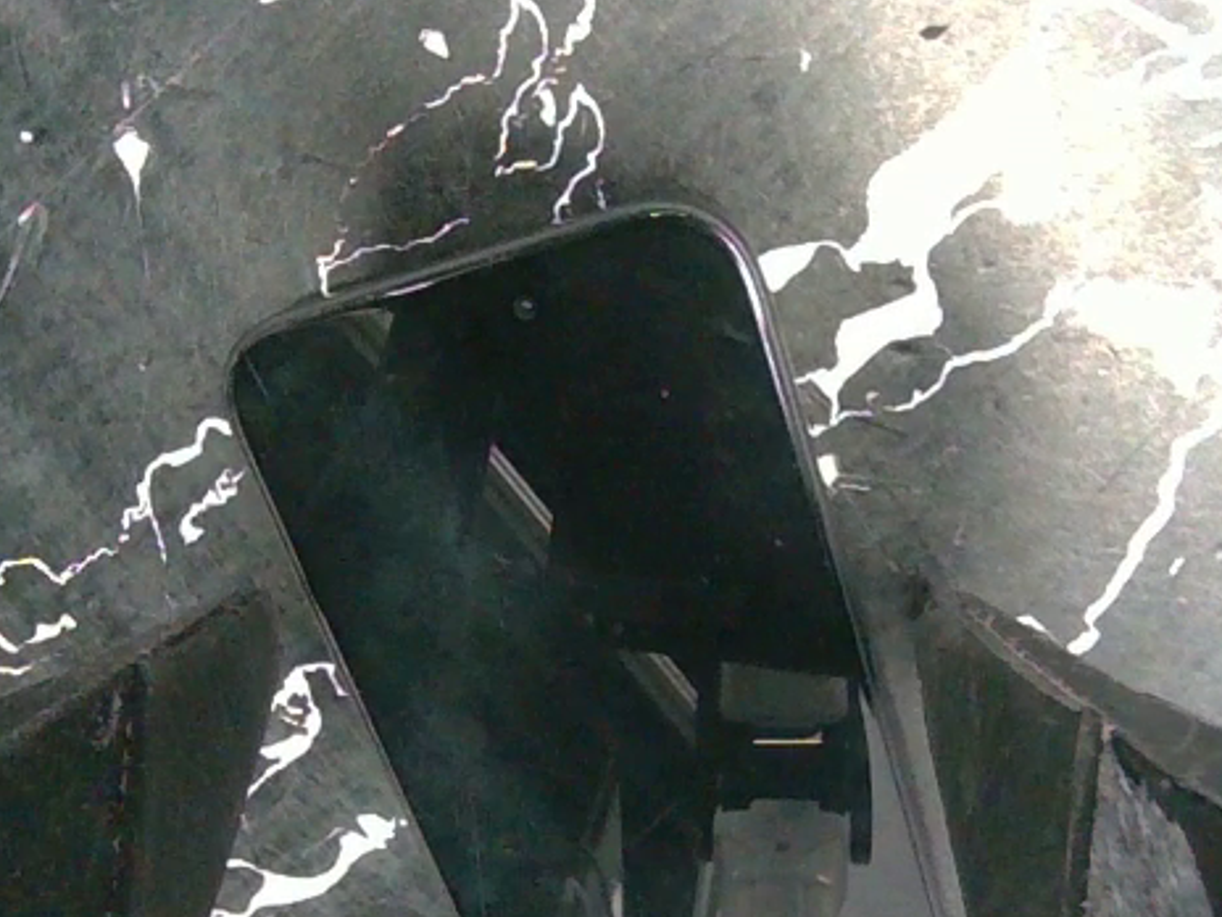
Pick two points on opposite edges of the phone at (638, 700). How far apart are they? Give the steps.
True size ≈ 6.9 cm
Endpoints: (396, 778), (858, 631)
Apparent size = √((858 - 396)² + (778 - 631)²) = 485 px
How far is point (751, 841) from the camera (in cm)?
16.3
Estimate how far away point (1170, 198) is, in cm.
13.5
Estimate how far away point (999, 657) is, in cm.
11.7
